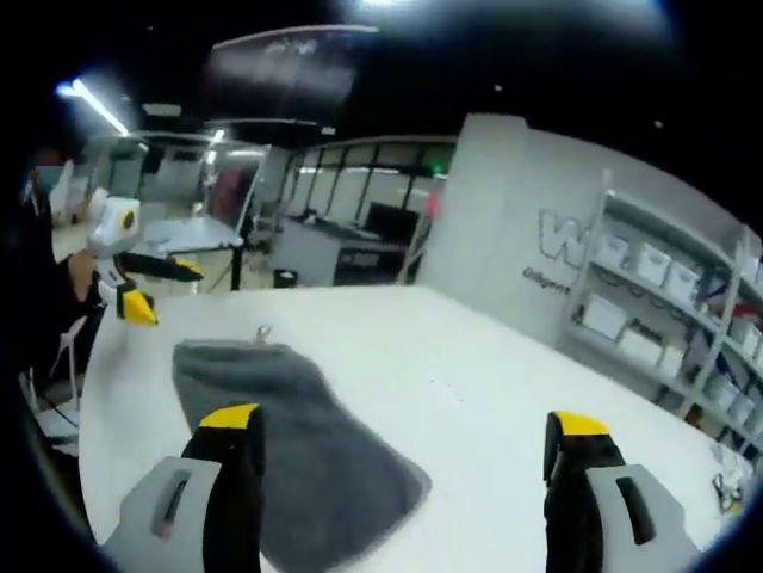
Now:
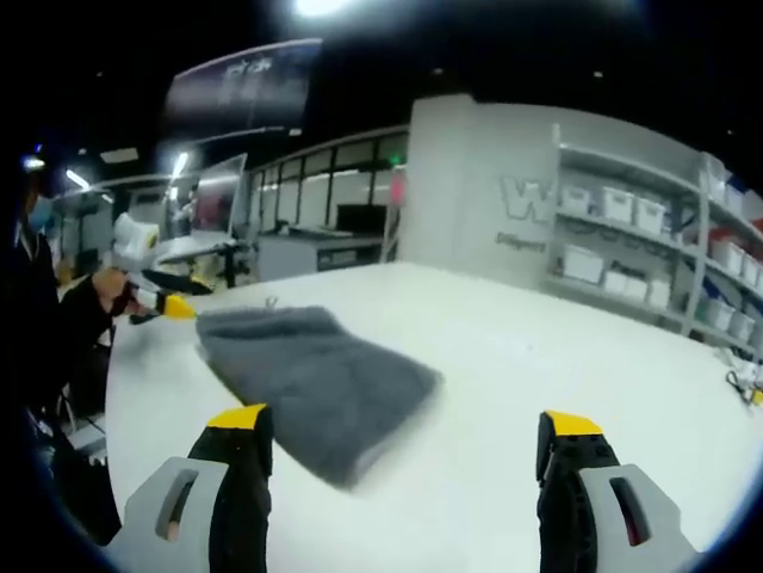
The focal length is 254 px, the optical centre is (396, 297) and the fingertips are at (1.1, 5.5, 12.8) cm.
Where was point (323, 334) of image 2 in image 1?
[309, 402]
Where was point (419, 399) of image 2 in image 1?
[397, 519]
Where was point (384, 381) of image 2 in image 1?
[364, 489]
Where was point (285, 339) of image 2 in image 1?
[265, 398]
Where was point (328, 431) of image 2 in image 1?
[295, 540]
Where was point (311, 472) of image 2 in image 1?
[278, 567]
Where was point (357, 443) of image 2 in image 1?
[323, 558]
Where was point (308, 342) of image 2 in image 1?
[290, 409]
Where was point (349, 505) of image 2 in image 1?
out of view
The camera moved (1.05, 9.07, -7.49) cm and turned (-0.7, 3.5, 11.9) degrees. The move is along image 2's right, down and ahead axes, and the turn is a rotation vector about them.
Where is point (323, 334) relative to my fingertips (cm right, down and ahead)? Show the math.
Same point in image 1: (309, 402)
Lens distortion: too large to triangulate
Estimated depth ≈ 35.1 cm
Right of the camera ≈ -10.4 cm
Down from the camera ≈ 5.4 cm
Offset = (right, down, depth) − fingertips = (-10.4, 5.4, 35.1) − (1.1, 5.5, 12.8) = (-11.5, -0.1, 22.3) cm
Between the fingers? no
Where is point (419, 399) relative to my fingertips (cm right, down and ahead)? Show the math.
Same point in image 1: (397, 519)
Lens distortion: too large to triangulate
Estimated depth ≈ 24.7 cm
Right of the camera ≈ 2.3 cm
Down from the camera ≈ 10.6 cm
Offset = (right, down, depth) − fingertips = (2.3, 10.6, 24.7) − (1.1, 5.5, 12.8) = (1.2, 5.1, 11.9) cm
Between the fingers? no
